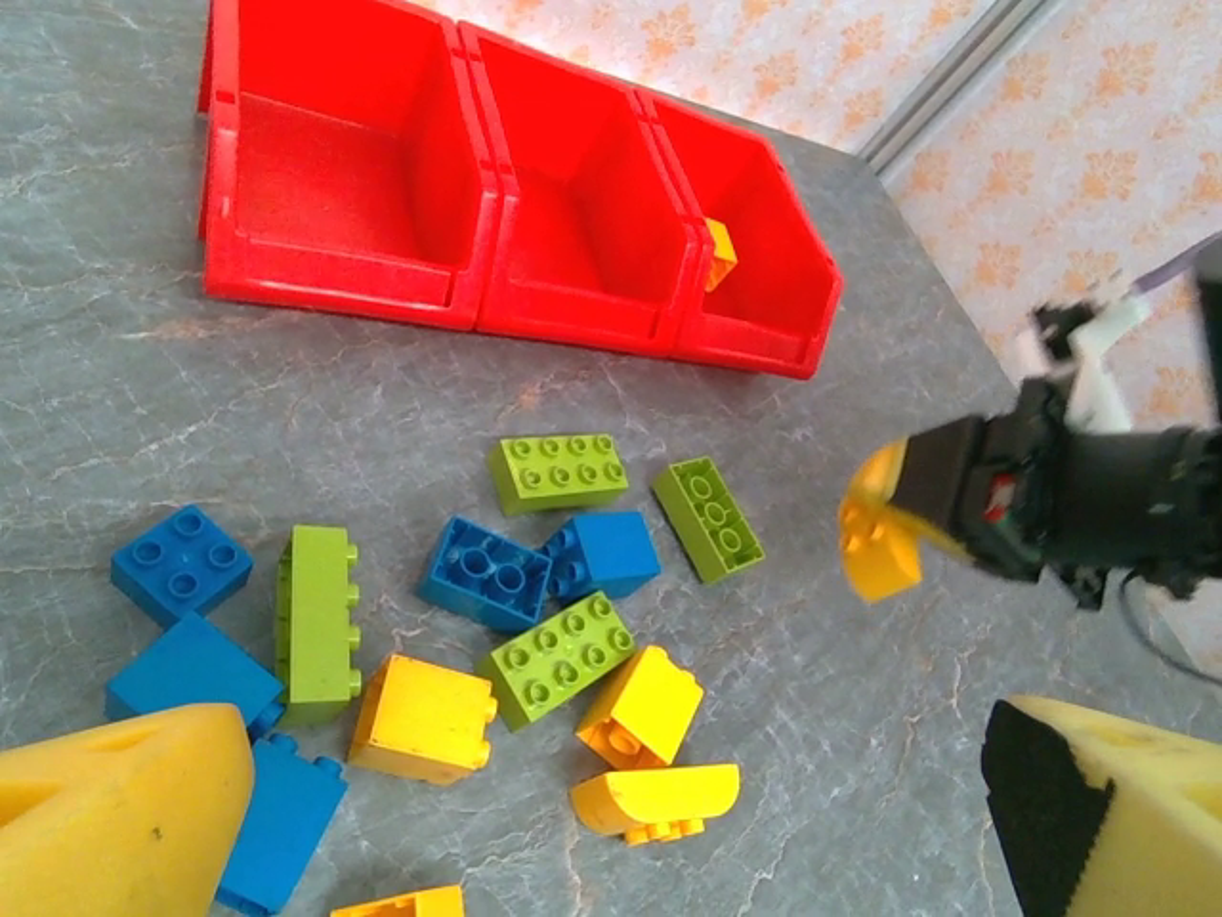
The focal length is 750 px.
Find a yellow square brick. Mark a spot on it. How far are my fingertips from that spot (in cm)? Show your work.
Where the fingertips would meet: pixel (611, 738), depth ≈ 9.4 cm
Yellow square brick: pixel (426, 715), depth ≈ 25.7 cm
Ahead = object depth - fingertip depth = 25.7 - 9.4 = 16.3 cm
Right of the fingertips ≈ -6.1 cm
Down from the fingertips ≈ 5.3 cm
Distance = √(ahead² + right² + down²) = √(16.3² + (-6.1)² + 5.3²) = 18.2 cm
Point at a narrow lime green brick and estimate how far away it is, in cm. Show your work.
Position in the image: (541, 472)
Opposite edges: (492, 478), (621, 465)
Span in pixels = √((621 - 492)² + (478 - 465)²) = 130 px
Actual span ≈ 6.6 cm
Distance from the camera = focal length · actual span / span in pixels = 750 · 6.6 / 130 = 38.1 cm
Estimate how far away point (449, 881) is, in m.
0.263
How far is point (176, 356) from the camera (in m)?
0.313
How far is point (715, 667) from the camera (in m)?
0.371
